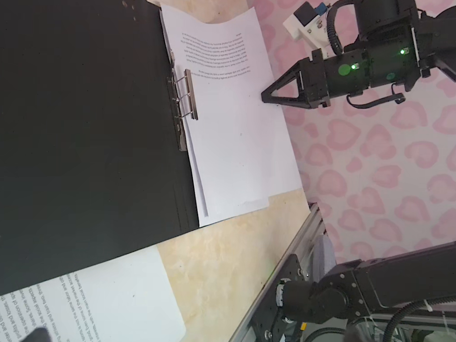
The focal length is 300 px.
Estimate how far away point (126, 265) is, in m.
0.320
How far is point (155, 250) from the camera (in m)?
0.353
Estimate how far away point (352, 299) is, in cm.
42.9
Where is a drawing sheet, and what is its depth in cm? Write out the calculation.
Pixel: (238, 142)
Edges: (217, 24), (252, 210)
Size in pixels = √((252 - 217)² + (210 - 24)²) = 189 px
Actual size ≈ 32.5 cm
Depth = focal length · actual size / size in pixels = 300 · 32.5 / 189 = 51.6 cm
